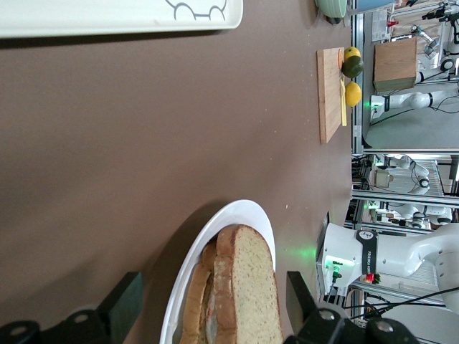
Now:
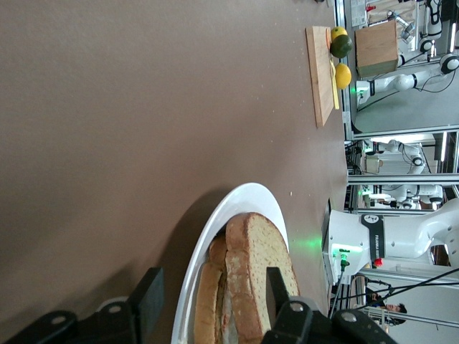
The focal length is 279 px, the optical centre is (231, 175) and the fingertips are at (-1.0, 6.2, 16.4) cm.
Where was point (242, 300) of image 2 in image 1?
[224, 297]
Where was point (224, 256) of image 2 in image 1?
[214, 259]
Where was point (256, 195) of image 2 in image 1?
[247, 209]
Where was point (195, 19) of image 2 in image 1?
[204, 52]
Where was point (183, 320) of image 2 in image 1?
[174, 309]
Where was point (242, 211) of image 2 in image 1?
[234, 222]
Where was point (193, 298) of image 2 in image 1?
[185, 291]
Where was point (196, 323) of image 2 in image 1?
[186, 312]
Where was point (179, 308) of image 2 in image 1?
[171, 297]
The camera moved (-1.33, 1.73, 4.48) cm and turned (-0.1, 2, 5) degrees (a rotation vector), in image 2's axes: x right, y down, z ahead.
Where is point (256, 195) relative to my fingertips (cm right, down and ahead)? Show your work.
Match in image 1: (247, 209)
Lens distortion: small
Without the rotation = (247, 209) rotated by (0.1, -2, -5) degrees = (240, 207)
Disparity in x = 240 - 256 = -16 px
Pixels from centre = 240 - 231 = 9 px
Depth = (focal length * move right - pixels from centre * move ahead) / disparity = (279 * (-1.33) - 9 * 4.48) / (-16) = (-371.07 - 40.32) / (-16) = -411.39 / (-16) = 25.7 cm
Right of the camera = (x - centre x) * depth / focal length = (256 - 231) * 25.7 / 279 = 2.3 cm
Down from the camera = (y - centre y) * depth / focal length = (195 - 175) * 25.7 / 279 = 1.8 cm
From the fingertips = (right, down, depth) - fingertips = (2.3, 1.8, 25.7) - (-1.0, 6.2, 16.4) = (3.3, -4.4, 9.3) cm
Would the fingertips close on that exact spot? no
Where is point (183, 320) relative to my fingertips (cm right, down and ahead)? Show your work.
Match in image 1: (174, 309)
Lens distortion: small
Without the rotation = (174, 309) rotated by (0.1, -2, -5) degrees = (176, 314)
Disparity in x = 176 - 183 = -7 px, too small to triangulate
Depth ~ 17.6 cm
Right of the camera ~ -3.1 cm
Down from the camera ~ 9.3 cm
From the fingertips = (right, down, depth) - fingertips = (-3.1, 9.3, 17.6) - (-1.0, 6.2, 16.4) = (-2.1, 3.1, 1.2) cm
Would the fingertips close on that exact spot? no
